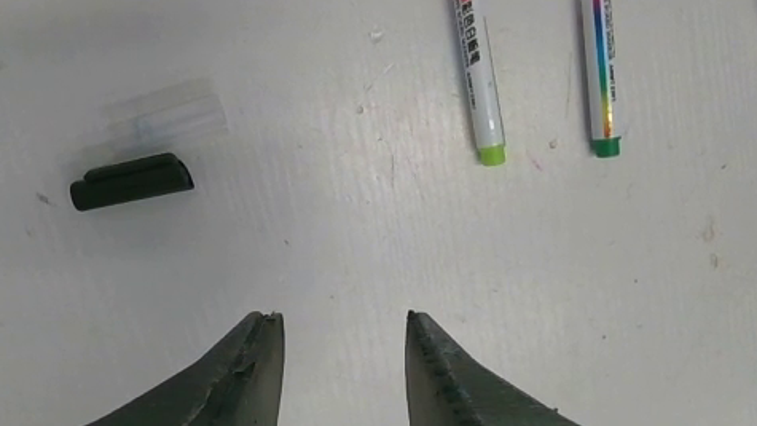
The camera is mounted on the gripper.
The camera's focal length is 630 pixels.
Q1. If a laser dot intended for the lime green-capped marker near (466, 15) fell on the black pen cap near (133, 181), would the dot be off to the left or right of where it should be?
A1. left

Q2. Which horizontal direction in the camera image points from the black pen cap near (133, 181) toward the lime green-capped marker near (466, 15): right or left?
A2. right

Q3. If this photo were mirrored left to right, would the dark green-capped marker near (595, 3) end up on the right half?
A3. no

